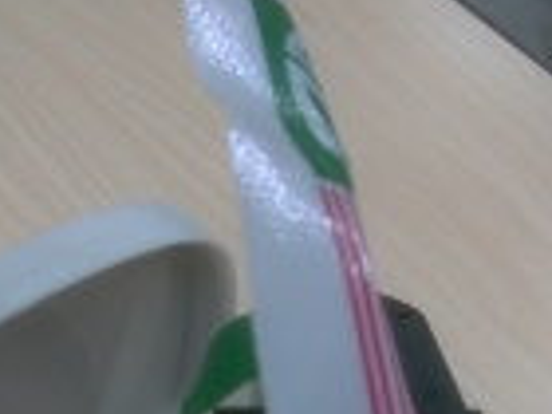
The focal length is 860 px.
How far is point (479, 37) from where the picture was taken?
0.56 meters

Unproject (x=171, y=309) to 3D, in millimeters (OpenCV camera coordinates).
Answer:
(-19, 19, 153)

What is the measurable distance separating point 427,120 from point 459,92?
3.8 cm

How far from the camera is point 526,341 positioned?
37.9 cm

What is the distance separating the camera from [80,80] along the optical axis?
0.44 meters

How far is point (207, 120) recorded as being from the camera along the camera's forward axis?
1.440ft

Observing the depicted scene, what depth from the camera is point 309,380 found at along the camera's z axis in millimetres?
74

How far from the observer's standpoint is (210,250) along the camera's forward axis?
0.14 m

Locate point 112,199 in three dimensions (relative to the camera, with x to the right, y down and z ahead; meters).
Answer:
(-0.074, -0.003, 0.387)

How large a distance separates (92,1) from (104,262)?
0.40 m

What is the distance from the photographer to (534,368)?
36.8 centimetres

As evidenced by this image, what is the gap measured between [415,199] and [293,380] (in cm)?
36.5

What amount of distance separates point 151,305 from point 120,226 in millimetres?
21

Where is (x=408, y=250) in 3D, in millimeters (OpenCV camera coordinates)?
(62, 21, 404)

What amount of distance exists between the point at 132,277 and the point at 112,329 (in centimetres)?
1.3

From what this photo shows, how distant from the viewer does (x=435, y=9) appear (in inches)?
22.34

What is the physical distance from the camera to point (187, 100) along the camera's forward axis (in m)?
0.45
